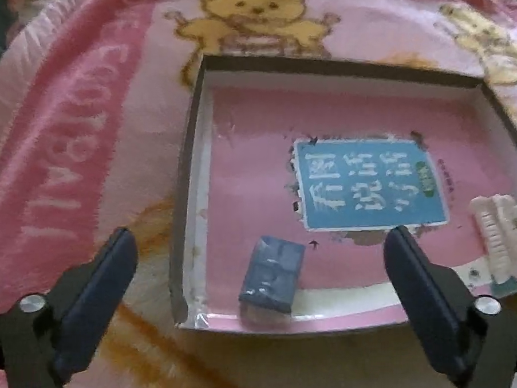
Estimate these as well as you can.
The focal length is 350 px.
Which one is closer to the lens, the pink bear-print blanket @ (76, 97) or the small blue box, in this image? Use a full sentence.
Comparing the pink bear-print blanket and the small blue box, the smaller distance from the camera belongs to the small blue box.
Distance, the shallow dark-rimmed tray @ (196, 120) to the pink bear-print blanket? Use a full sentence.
The actual distance between the shallow dark-rimmed tray and the pink bear-print blanket is close to 13.1 centimetres.
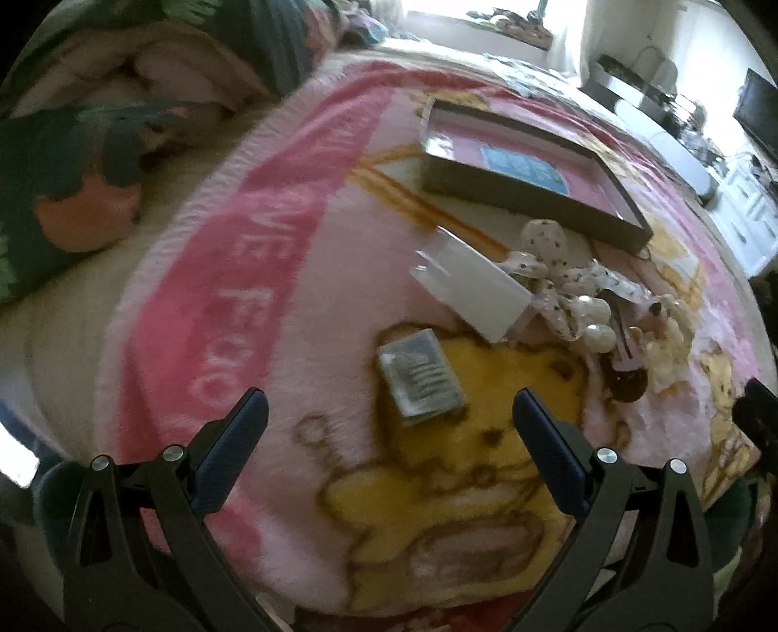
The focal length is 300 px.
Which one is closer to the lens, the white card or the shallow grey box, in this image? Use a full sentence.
Comparing the white card and the shallow grey box, the smaller distance from the camera belongs to the white card.
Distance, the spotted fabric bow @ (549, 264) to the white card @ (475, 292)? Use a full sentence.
The actual distance between the spotted fabric bow and the white card is close to 8.0 centimetres.
